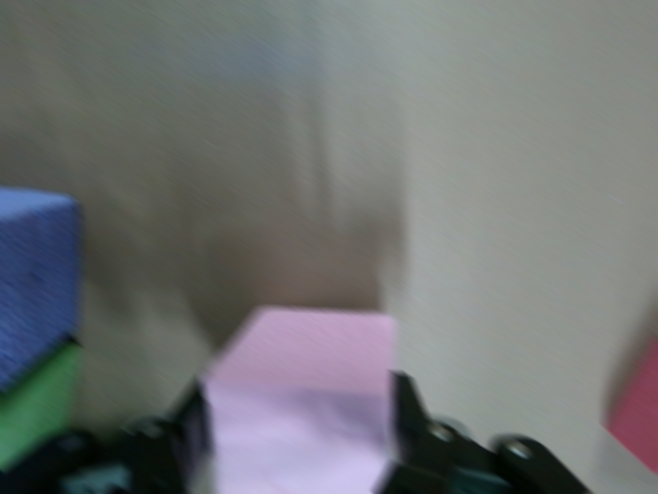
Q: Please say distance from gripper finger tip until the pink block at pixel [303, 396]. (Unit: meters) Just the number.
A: 0.05
